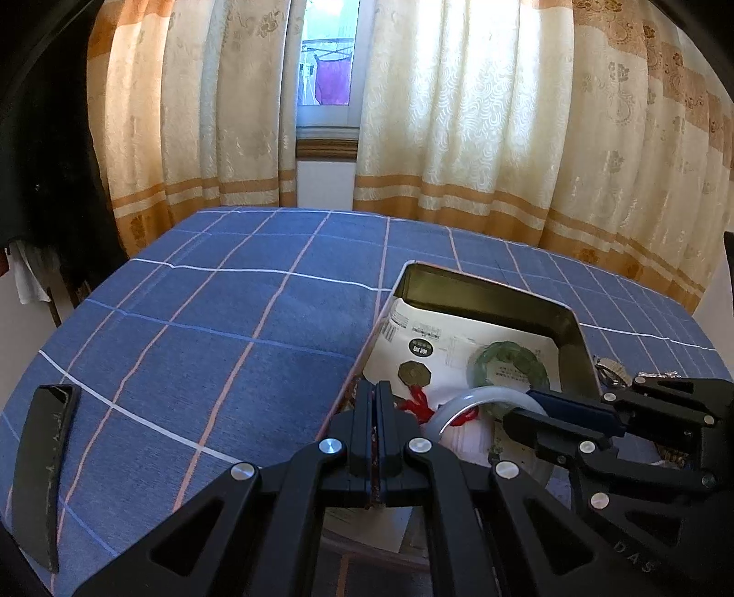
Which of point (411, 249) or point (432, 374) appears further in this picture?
point (411, 249)

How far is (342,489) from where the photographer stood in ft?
0.216

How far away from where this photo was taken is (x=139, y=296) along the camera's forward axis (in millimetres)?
222

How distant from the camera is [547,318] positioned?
205 mm

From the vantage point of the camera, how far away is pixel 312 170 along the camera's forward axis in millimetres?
735

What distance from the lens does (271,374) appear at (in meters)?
0.176

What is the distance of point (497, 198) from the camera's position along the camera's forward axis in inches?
28.21

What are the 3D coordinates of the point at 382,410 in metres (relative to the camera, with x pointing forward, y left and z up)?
(0.097, -0.005, -0.033)

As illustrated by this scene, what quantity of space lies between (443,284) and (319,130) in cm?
74.4

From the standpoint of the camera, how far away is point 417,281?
234 mm

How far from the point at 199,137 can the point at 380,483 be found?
879 millimetres

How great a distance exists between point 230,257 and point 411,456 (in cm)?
29.5

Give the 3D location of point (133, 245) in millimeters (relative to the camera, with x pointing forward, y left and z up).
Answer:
(681, 798, 240)

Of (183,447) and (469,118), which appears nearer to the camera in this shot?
(183,447)

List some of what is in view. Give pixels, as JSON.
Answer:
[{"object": "dark phone", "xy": [41, 464]}]

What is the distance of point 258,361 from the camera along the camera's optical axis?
0.183m

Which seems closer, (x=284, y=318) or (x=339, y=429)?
(x=339, y=429)

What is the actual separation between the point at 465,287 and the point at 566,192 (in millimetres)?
724
